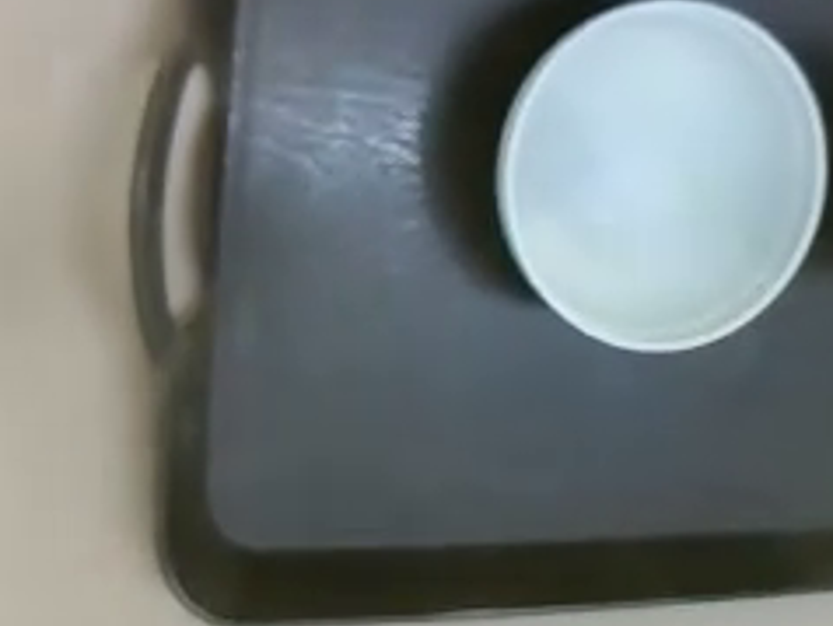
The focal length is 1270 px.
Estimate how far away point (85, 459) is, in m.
0.407
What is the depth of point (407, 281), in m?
0.447
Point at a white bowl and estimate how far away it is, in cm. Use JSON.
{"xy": [663, 166], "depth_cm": 46.3}
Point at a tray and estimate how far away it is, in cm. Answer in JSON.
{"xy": [397, 442], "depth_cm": 46.3}
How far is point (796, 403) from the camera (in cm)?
55.8
